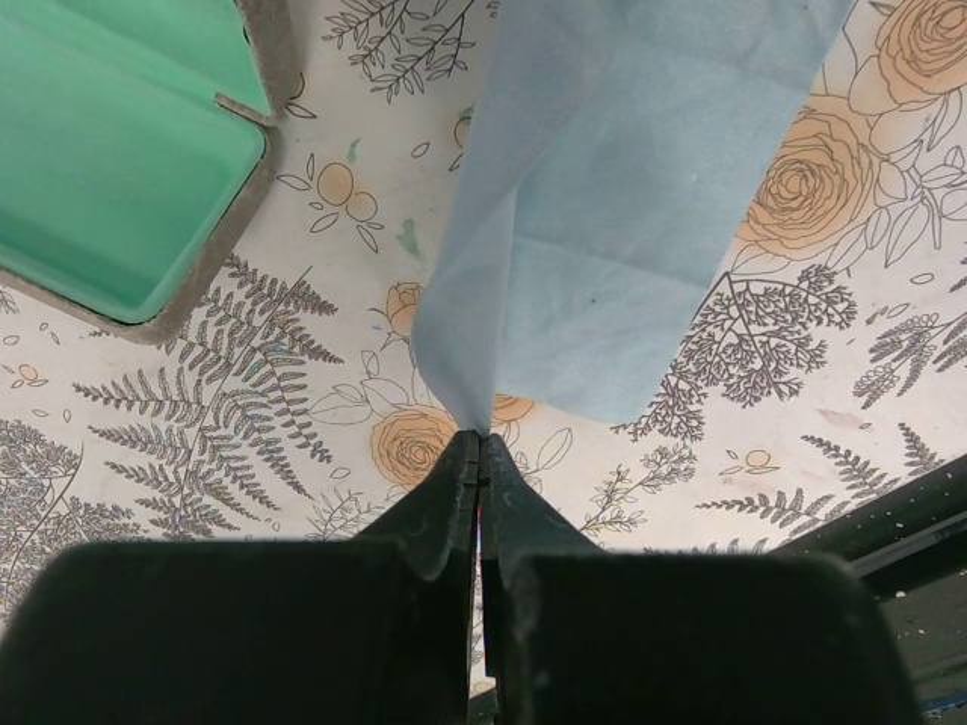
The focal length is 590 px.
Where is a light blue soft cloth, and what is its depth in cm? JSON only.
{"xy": [632, 120], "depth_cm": 15.5}
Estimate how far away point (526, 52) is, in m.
0.15
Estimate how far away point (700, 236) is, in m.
0.17
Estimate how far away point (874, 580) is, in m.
0.22
